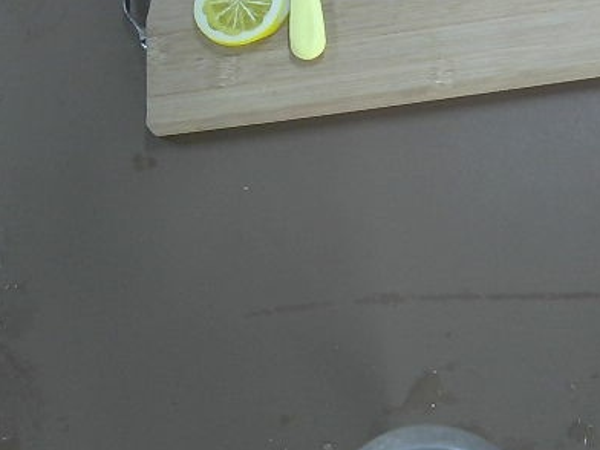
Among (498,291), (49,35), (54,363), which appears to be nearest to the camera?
(498,291)

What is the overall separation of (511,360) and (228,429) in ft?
0.523

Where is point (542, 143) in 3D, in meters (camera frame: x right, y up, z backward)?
(0.144, 0.049, -0.413)

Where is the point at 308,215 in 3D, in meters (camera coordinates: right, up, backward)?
(0.005, 0.006, -0.425)

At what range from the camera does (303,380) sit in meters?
0.395

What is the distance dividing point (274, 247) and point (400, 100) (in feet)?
0.386

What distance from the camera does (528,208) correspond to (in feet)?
1.320

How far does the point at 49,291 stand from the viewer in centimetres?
43.8

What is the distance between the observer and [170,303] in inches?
16.64

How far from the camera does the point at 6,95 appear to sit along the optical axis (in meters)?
0.489

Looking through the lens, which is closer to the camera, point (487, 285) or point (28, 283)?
point (487, 285)

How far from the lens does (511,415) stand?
1.212ft

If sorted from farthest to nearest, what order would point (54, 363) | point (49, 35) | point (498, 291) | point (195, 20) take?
point (49, 35) > point (195, 20) > point (54, 363) > point (498, 291)

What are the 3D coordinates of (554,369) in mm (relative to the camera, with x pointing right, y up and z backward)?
(136, -78, -373)

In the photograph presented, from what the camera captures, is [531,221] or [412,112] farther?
[412,112]

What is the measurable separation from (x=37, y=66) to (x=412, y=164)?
266mm

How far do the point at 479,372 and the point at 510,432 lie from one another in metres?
0.034

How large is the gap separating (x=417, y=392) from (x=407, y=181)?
12.3cm

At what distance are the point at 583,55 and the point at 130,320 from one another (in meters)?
0.310

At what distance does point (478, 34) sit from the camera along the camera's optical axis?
42.5 cm

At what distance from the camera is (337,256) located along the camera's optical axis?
1.357 ft

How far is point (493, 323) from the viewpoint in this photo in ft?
1.267
